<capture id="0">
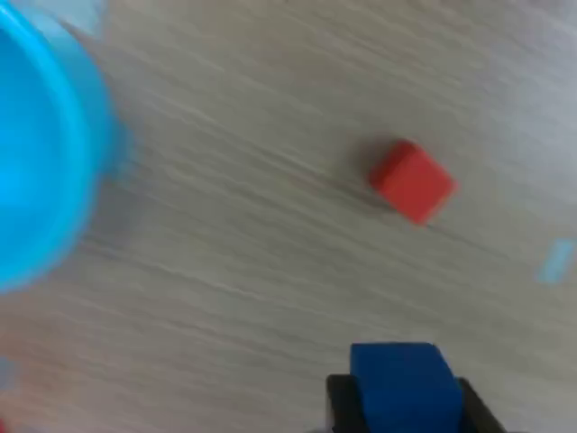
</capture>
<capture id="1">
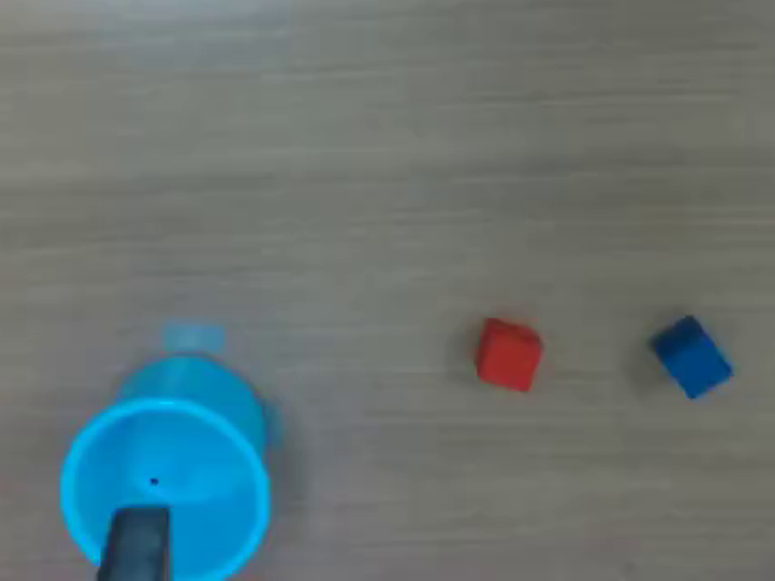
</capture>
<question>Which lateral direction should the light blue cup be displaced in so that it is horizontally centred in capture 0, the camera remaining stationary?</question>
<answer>Right</answer>
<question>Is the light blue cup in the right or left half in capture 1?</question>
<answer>Left</answer>
